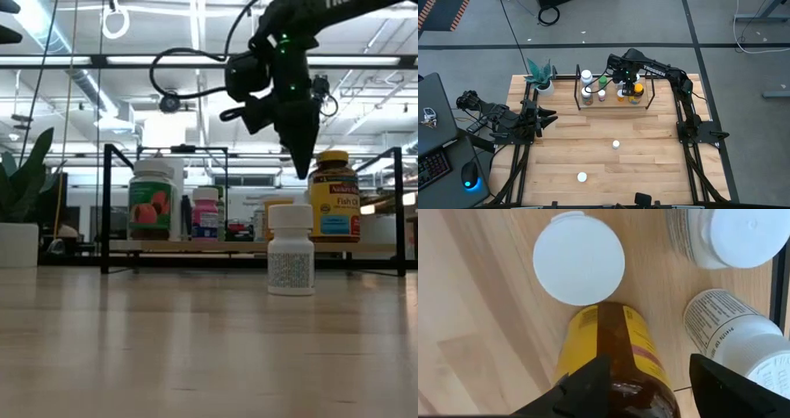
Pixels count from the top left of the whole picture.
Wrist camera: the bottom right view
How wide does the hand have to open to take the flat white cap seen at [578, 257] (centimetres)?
The flat white cap seen at [578, 257] is roughly 4.4 centimetres across.
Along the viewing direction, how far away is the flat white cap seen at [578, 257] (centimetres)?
From the viewpoint of this photo, the flat white cap seen at [578, 257] is 12.0 centimetres away.
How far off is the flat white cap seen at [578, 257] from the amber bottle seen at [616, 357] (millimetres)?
A straight line from the amber bottle seen at [616, 357] to the flat white cap seen at [578, 257] would be 53 millimetres long.
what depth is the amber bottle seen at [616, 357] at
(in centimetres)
The range from the camera to the amber bottle seen at [616, 357] is 12.8 centimetres.
